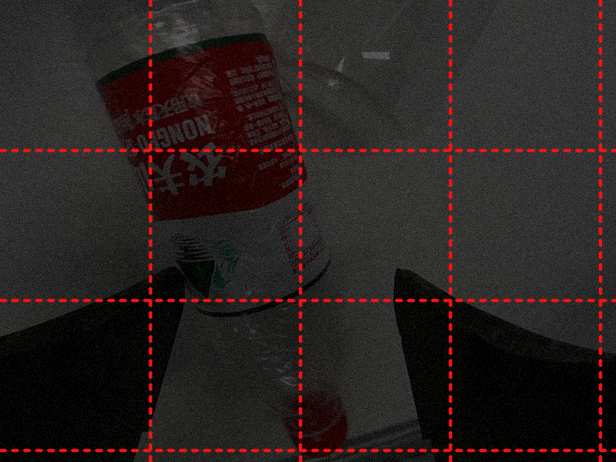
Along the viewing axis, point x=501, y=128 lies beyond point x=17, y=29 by 83 mm.
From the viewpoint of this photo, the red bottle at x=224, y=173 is 120 mm away.
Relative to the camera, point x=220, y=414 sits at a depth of 217 mm.
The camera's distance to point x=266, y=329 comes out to 148 mm.
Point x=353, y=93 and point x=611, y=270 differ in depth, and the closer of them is point x=353, y=93.
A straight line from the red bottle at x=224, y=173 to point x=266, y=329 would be 64 mm long.
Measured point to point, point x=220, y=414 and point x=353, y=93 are 192 mm apart.
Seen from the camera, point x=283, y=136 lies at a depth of 130 mm.
